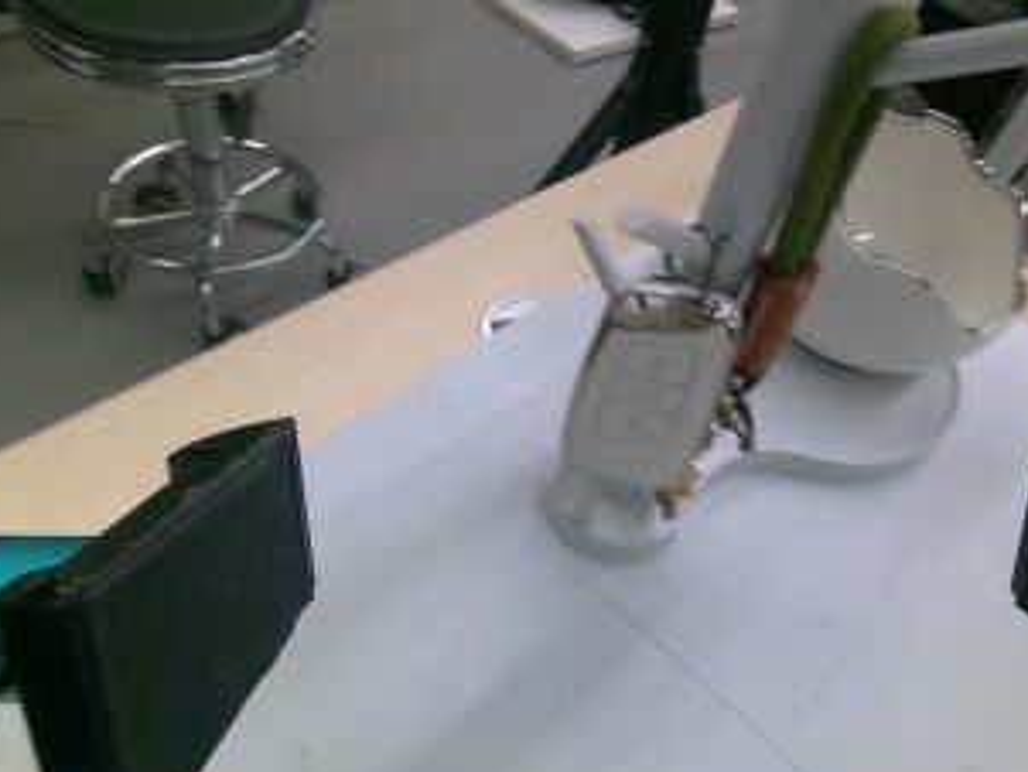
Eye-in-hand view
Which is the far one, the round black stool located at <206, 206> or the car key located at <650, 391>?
the round black stool
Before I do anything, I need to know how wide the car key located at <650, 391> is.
~4cm
